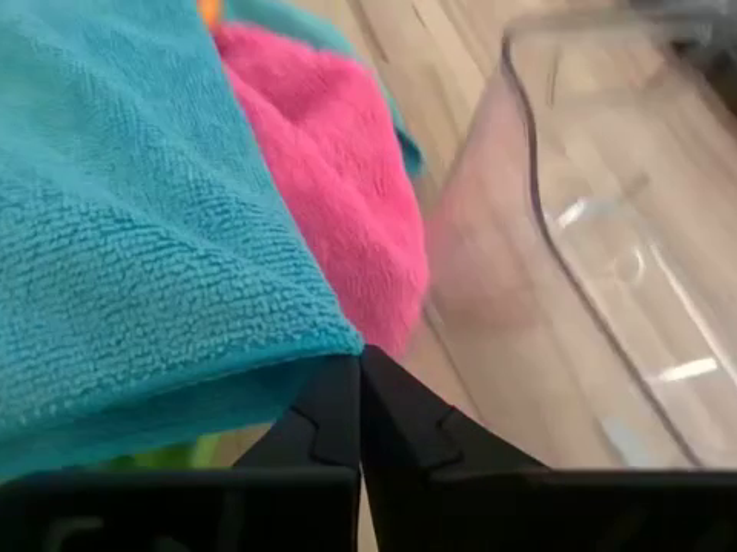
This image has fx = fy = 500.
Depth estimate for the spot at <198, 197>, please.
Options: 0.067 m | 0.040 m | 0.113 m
0.113 m

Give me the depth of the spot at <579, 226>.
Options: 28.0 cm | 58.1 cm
28.0 cm

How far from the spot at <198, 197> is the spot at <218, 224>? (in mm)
9 mm

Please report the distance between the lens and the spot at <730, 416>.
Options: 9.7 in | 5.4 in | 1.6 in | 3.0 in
9.7 in

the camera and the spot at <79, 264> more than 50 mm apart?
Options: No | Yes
Yes

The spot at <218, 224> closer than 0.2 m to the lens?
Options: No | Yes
Yes

